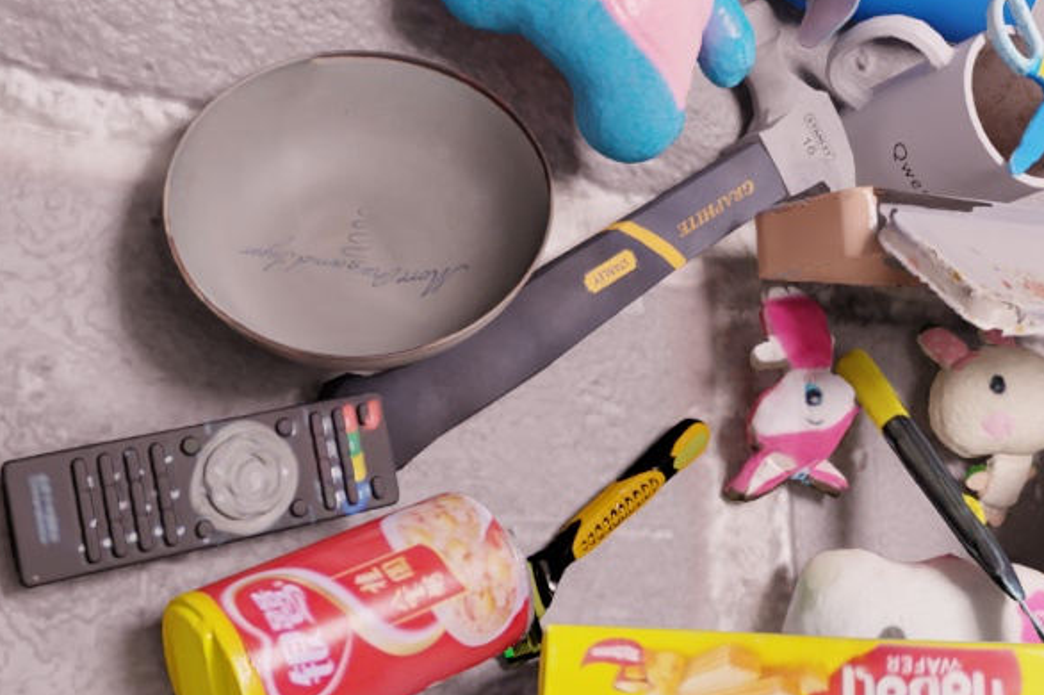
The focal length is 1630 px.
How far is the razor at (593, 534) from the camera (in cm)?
70.3
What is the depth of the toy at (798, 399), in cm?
75.1
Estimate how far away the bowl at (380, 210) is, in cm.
64.2
